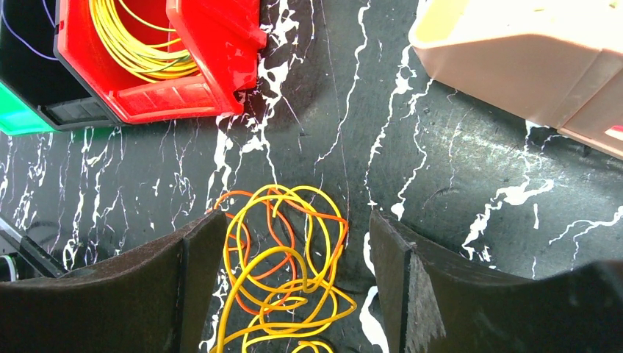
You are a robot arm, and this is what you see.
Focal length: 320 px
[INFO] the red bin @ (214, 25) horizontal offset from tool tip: Left 5 cm
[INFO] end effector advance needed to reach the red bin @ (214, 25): 10 cm
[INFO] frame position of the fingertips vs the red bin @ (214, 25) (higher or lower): Lower
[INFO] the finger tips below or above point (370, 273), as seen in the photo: Above
